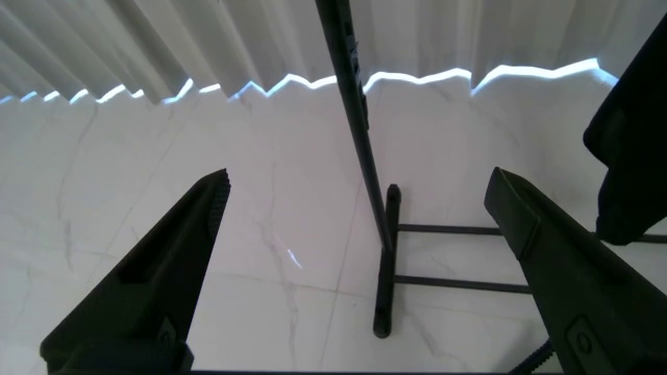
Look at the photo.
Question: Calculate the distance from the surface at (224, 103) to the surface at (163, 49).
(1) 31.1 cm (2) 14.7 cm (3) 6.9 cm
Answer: (1) 31.1 cm

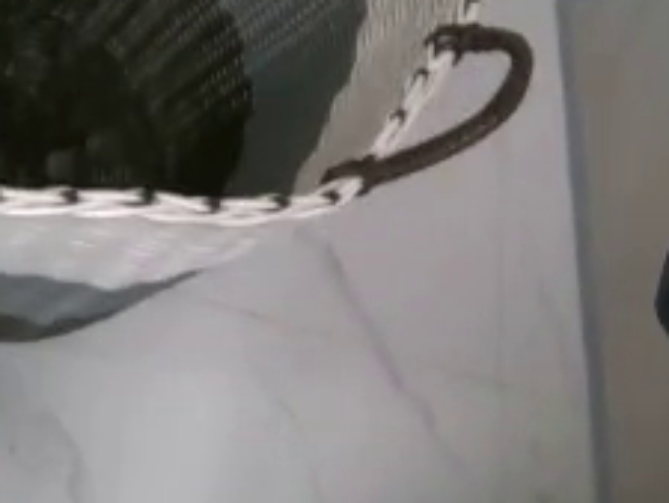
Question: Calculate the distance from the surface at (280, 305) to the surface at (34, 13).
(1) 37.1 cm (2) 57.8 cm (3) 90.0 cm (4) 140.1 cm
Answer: (1) 37.1 cm

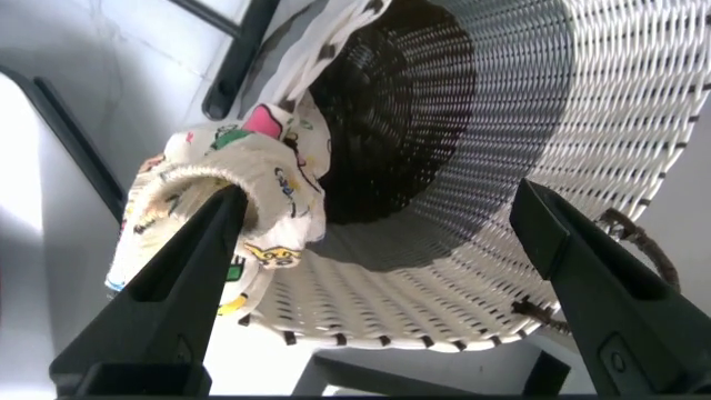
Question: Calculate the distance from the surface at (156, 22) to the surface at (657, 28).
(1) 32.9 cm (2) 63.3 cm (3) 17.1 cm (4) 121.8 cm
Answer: (2) 63.3 cm

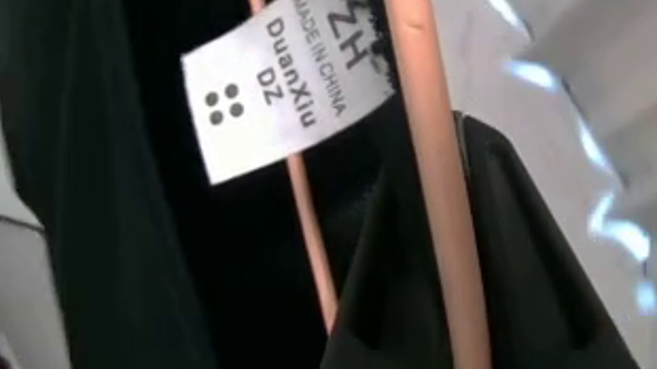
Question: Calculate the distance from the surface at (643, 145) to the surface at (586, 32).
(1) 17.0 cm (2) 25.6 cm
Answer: (2) 25.6 cm

